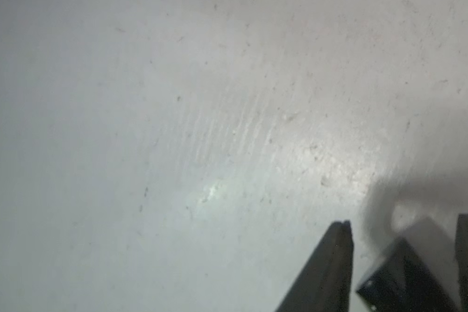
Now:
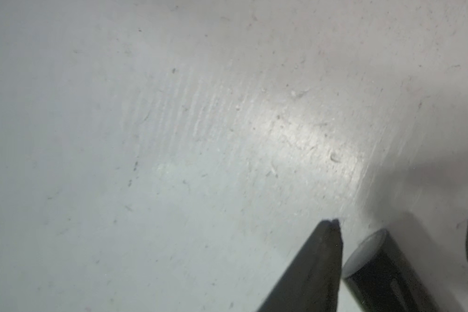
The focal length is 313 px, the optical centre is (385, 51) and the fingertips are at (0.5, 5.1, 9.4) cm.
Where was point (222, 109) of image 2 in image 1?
[220, 134]
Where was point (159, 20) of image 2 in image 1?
[166, 51]
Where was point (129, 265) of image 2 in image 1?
[139, 291]
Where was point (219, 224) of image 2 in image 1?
[218, 251]
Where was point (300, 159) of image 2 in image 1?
[291, 184]
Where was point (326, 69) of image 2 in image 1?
[314, 91]
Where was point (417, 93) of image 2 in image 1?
[405, 112]
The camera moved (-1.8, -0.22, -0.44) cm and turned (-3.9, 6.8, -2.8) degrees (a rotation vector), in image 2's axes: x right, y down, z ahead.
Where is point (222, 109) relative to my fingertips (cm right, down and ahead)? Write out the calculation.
Match in image 1: (220, 134)
Lens distortion: small
Corrected for the turn = (220, 134) rotated by (3.9, -6.8, 2.8) degrees = (169, 107)
Parallax in x = 169 - 222 = -53 px
Pixels from centre = 169 - 385 = -216 px
Depth = (focal length · move right - pixels from centre · move ahead) / parallax = (313 · (-1.8) - (-216) · (-0.44)) / (-53) = (-563.4 - 95.04) / (-53) = -658.44 / (-53) = 12.4 cm
Right of the camera ≈ -6.5 cm
Down from the camera ≈ 2.1 cm
Offset = (right, down, depth) - fingertips = (-6.5, 2.1, 12.4) - (0.5, 5.1, 9.4) = (-7.0, -3.0, 3.0) cm
Between the fingers? no
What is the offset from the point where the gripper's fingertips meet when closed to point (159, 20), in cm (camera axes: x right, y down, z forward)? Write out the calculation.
Match in image 1: (166, 51)
Lens distortion: small
Corrected for the turn = (166, 51) rotated by (3.9, -6.8, 2.8) degrees = (105, 16)
Parallax in x = 105 - 159 = -54 px
Pixels from centre = 105 - 385 = -280 px
Depth = (focal length · move right - pixels from centre · move ahead) / parallax = (313 · (-1.8) - (-280) · (-0.44)) / (-54) = (-563.4 - 123.2) / (-54) = -686.6 / (-54) = 12.7 cm
Right of the camera = (x - centre x) · depth / focal length = (159 - 385) · 12.7 / 313 = -9.2 cm
Down from the camera = (y - centre y) · depth / focal length = (20 - 51) · 12.7 / 313 = -1.3 cm
Offset = (right, down, depth) - fingertips = (-9.2, -1.3, 12.7) - (0.5, 5.1, 9.4) = (-9.7, -6.4, 3.3) cm
Between the fingers? no
